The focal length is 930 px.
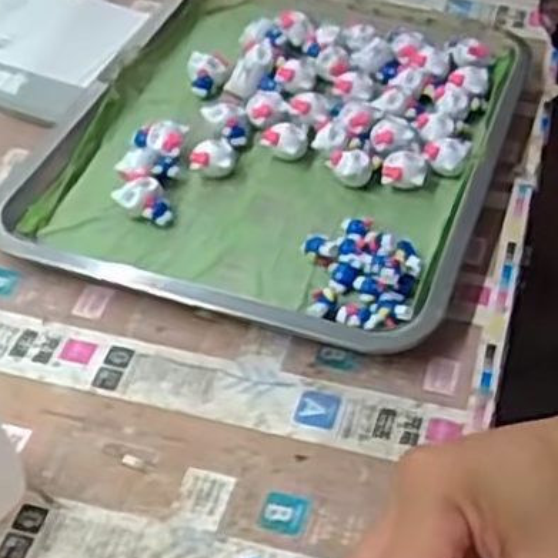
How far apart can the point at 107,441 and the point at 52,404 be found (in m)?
0.037

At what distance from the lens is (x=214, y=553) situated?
1.324 feet

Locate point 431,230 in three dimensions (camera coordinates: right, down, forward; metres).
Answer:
(0.088, -0.028, 0.535)

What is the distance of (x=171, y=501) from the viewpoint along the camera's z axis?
0.426 metres

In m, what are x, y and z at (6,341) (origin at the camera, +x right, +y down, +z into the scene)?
(-0.140, 0.032, 0.493)

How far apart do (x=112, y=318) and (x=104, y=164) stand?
0.409 feet

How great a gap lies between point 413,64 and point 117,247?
229 mm

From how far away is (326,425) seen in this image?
45.1cm

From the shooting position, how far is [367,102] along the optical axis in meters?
0.589

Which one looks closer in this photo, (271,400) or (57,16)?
(271,400)

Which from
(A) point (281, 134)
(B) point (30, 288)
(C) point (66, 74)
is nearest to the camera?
(B) point (30, 288)

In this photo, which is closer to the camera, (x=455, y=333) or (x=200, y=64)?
(x=455, y=333)

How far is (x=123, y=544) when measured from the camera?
0.410 m

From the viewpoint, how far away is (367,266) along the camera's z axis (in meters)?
0.502

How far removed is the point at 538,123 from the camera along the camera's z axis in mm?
590

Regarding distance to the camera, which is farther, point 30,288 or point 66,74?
point 66,74

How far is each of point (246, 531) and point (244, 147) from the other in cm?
26.3

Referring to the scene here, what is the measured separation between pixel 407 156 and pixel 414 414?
0.168 meters

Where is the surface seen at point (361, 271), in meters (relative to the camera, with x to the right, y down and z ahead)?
(0.045, -0.004, 0.502)

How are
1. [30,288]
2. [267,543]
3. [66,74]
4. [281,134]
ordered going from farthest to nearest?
[66,74]
[281,134]
[30,288]
[267,543]

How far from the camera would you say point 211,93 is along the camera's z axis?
61.9cm

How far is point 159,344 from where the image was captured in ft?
1.607

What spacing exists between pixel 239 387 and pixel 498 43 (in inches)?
12.16
